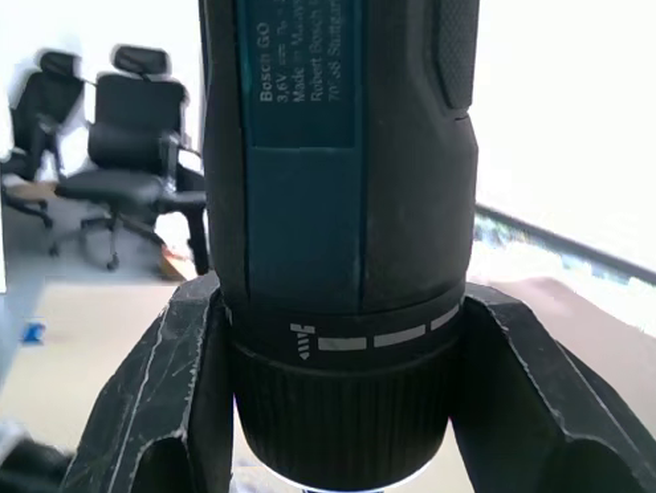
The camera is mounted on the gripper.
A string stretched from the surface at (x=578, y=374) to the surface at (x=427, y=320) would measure 2 cm.
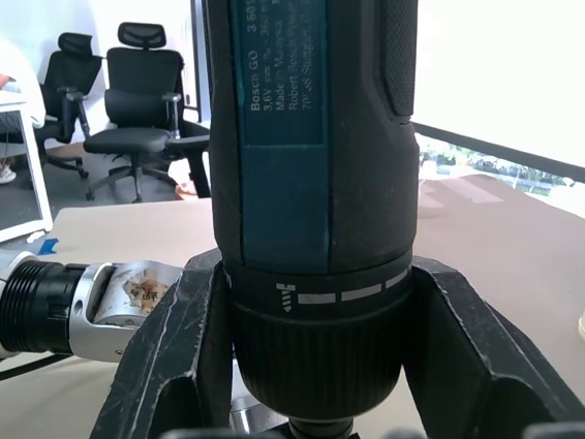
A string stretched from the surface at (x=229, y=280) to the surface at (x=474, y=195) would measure 73 cm.
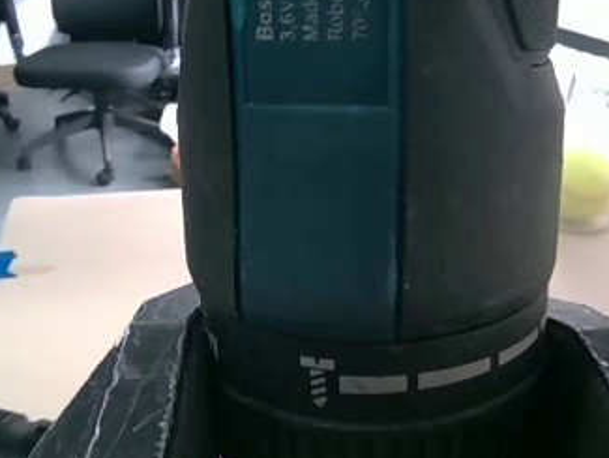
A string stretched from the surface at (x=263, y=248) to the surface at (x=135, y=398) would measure 2 cm.
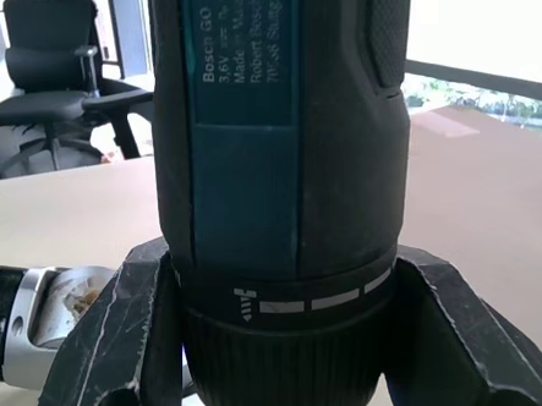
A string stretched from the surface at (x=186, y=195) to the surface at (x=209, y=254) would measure 1 cm.
